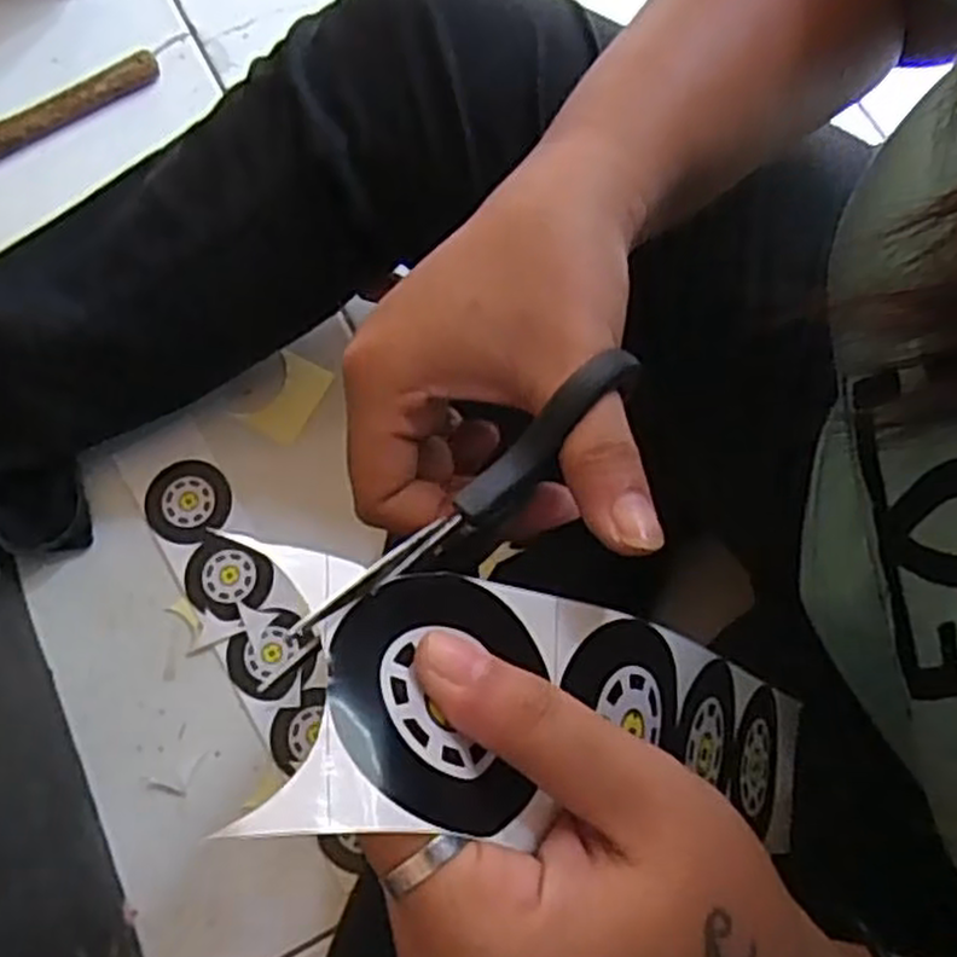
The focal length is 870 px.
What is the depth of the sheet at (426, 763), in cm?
21.7
